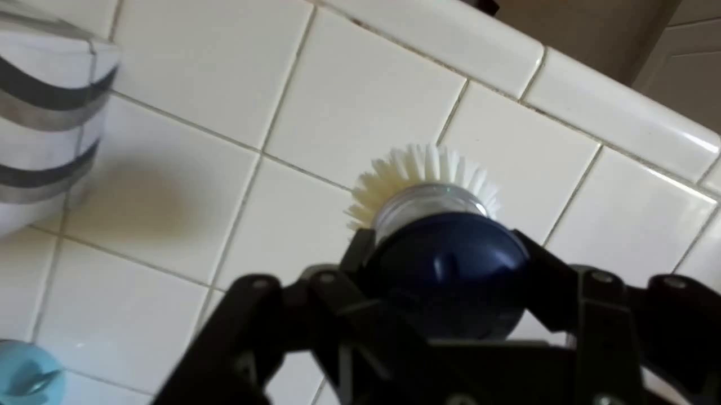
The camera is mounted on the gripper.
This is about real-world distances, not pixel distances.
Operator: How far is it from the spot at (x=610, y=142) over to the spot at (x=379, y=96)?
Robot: Estimated: 17.2 cm.
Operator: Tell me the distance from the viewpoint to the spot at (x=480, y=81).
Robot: Close to 28.3 cm.
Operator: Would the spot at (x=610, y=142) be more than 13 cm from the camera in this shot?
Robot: Yes
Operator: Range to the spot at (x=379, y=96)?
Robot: I'd estimate 28.2 cm.
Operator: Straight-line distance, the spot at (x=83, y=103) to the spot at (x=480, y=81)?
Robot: I get 25.0 cm.
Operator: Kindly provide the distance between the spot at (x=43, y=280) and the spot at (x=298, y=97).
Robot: Around 23.7 cm.
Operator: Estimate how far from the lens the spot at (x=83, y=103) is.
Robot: Estimated at 24.4 cm.
